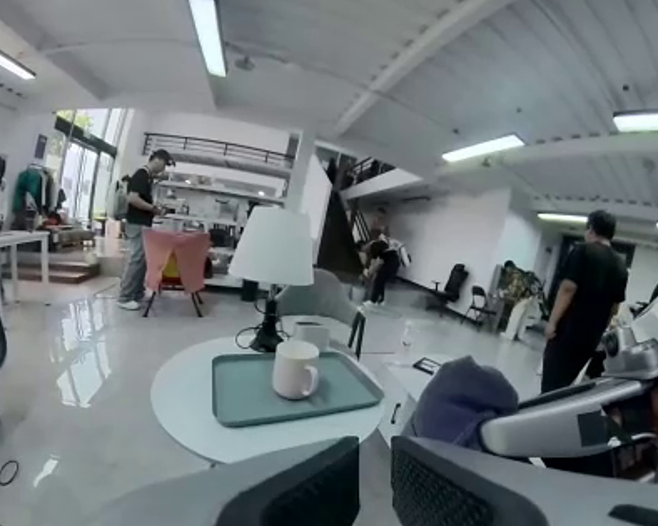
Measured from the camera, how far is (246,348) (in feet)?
2.084

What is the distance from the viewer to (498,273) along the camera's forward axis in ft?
13.285

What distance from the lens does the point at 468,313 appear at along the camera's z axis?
418.9cm

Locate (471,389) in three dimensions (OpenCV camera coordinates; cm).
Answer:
(9.3, 8.2, 13.5)

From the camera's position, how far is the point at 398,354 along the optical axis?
1.198 metres

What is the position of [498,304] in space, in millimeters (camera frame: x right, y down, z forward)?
(3055, 663, 3900)

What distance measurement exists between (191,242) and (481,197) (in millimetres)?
4815

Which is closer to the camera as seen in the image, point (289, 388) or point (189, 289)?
point (289, 388)

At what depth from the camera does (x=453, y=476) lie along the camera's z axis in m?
0.051

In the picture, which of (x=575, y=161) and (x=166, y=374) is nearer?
(x=166, y=374)

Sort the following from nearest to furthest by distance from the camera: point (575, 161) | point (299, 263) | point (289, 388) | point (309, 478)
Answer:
point (309, 478), point (289, 388), point (299, 263), point (575, 161)

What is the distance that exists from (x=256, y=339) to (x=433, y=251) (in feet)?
16.823

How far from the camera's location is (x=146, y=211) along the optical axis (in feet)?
7.523

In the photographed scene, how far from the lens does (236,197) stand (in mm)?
3564

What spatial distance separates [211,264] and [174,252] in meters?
1.477

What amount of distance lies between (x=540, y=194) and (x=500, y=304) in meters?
2.266

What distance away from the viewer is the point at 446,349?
8.898 feet

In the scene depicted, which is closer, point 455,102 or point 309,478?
point 309,478

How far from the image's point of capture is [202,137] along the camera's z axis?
156.55 inches

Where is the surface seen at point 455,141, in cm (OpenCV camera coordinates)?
(172.5, -182.9, 329.3)

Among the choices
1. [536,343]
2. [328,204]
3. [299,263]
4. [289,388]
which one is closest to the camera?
[289,388]

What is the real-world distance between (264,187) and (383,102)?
2.100m

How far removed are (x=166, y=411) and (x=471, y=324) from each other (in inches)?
189.01
